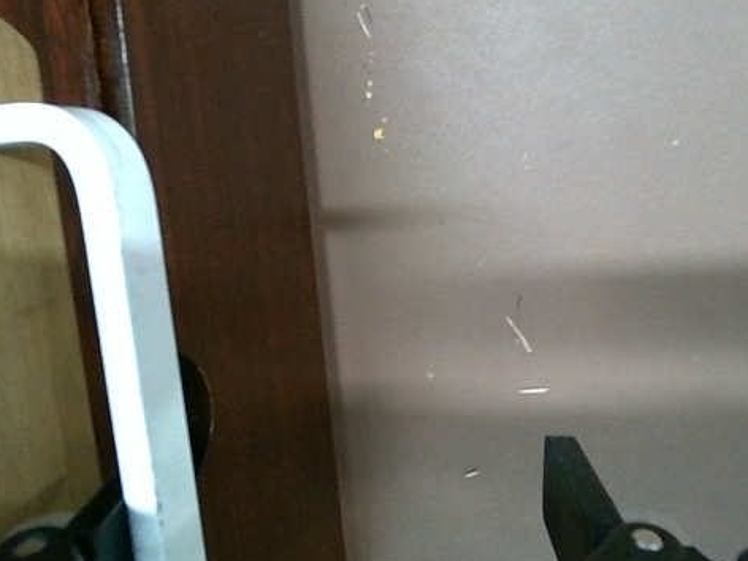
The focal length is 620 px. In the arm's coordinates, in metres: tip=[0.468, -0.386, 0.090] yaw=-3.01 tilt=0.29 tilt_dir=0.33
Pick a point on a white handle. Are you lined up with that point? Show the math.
White handle: at (103, 160)
Going straight down, the gripper lands at: (445, 333)
Offset right in the image ~ -0.030 m
Offset up in the image ~ 0.081 m
Image right, in the arm's axes = (cos(yaw), sin(yaw)) = (cos(-3.01), sin(-3.01)) = (-0.991, -0.131)
Image up, in the arm's axes = (-sin(yaw), cos(yaw)) = (0.131, -0.991)
Move = offset right * image right + offset up * image up = -0.030 * (-0.991, -0.131) + 0.081 * (0.131, -0.991) = (0.040, -0.076) m
Target = tip + move = (0.468, -0.386) + (0.040, -0.076) = (0.508, -0.462) m
Length of the move = sqrt(0.040**2 + (-0.076)**2) = 0.086 m
Lined up (within 0.02 m)? 0.086 >= 0.02, so no
